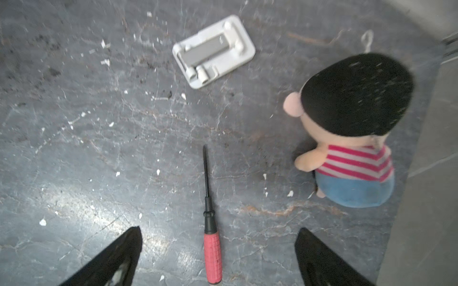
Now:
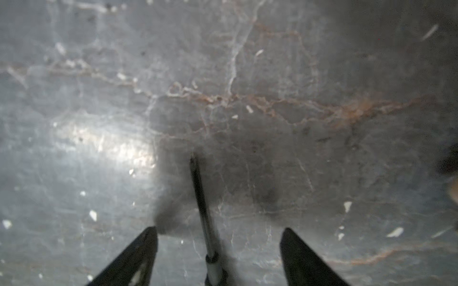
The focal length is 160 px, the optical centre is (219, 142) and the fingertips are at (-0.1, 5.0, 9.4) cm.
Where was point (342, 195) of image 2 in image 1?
[261, 170]
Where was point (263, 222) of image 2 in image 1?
[231, 182]
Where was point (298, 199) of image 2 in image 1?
[244, 170]
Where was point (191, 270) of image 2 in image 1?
[195, 213]
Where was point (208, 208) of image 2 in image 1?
[208, 172]
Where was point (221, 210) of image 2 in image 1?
[213, 173]
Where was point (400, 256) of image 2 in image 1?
[298, 211]
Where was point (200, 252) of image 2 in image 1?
[201, 199]
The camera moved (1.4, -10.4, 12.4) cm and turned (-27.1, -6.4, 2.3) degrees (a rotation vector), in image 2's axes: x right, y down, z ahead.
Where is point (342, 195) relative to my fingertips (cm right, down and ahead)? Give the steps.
In image 1: (261, 170)
Lens distortion: small
With the camera's turn undone = (261, 170) rotated by (27.1, 6.4, -2.3) degrees = (282, 90)
Disparity in y = 90 - 195 = -105 px
Pixels from centre = 90 - 142 = -52 px
Depth = (focal length * move down - pixels from centre * move ahead) / disparity = (160 * (-10.4) - (-52) * 12.4) / (-105) = (-1664 - (-644.8)) / (-105) = -1019.2 / (-105) = 9.7 cm
Right of the camera ~ 7.5 cm
Down from the camera ~ 3.0 cm
From the fingertips = (right, down, depth) - fingertips = (7.5, 3.0, 9.7) - (-0.1, 5.0, 9.4) = (7.6, -2.0, 0.3) cm
Between the fingers? no
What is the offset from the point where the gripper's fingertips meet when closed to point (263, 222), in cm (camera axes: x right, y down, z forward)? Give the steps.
In image 1: (231, 182)
Lens distortion: small
With the camera's turn undone = (231, 182) rotated by (27.1, 6.4, -2.3) degrees = (250, 104)
Disparity in y = 104 - 222 = -118 px
Pixels from centre = 104 - 142 = -38 px
Depth = (focal length * move down - pixels from centre * move ahead) / disparity = (160 * (-10.4) - (-38) * 12.4) / (-118) = (-1664 - (-471.2)) / (-118) = -1192.8 / (-118) = 10.1 cm
Right of the camera ~ 2.8 cm
Down from the camera ~ 4.7 cm
From the fingertips = (right, down, depth) - fingertips = (2.8, 4.7, 10.1) - (-0.1, 5.0, 9.4) = (2.9, -0.3, 0.7) cm
Between the fingers? maybe
